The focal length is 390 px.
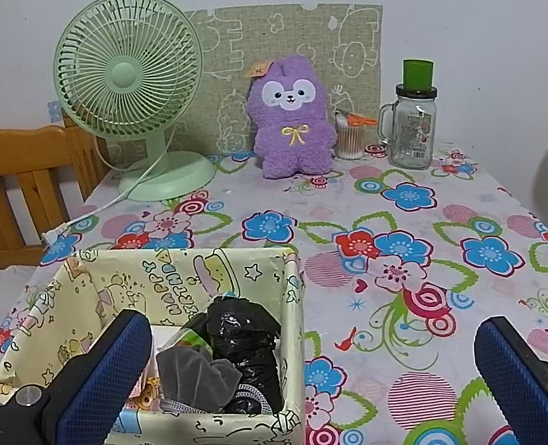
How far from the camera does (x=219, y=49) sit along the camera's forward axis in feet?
2.195

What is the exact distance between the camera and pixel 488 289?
36.9 cm

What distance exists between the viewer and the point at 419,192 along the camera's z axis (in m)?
0.571

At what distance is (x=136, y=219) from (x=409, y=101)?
47.4 cm

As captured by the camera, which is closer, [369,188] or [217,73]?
[369,188]

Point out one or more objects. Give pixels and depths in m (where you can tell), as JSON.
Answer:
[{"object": "glass jar", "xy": [413, 127]}, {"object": "green fan", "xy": [129, 76], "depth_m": 0.465}, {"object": "black bag", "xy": [243, 330], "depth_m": 0.256}, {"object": "grey cloth", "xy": [193, 378], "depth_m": 0.222}, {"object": "paper-lined box", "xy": [237, 441], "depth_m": 0.179}]

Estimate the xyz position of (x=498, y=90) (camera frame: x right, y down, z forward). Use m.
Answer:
(0.487, -0.287, 0.713)

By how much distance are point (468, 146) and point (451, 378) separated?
64.5 centimetres

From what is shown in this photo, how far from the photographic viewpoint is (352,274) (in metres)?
0.414

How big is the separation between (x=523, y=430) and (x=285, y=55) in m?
0.711

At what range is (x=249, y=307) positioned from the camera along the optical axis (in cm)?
26.8

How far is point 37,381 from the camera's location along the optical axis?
225 millimetres

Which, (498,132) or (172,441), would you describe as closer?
(172,441)

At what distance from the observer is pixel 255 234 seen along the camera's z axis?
50.3 centimetres

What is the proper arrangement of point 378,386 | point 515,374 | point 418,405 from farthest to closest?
1. point 378,386
2. point 418,405
3. point 515,374

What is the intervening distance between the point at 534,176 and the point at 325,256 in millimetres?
717

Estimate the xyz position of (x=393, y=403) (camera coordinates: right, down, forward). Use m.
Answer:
(0.091, 0.144, 0.274)

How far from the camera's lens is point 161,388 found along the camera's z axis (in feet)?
0.789
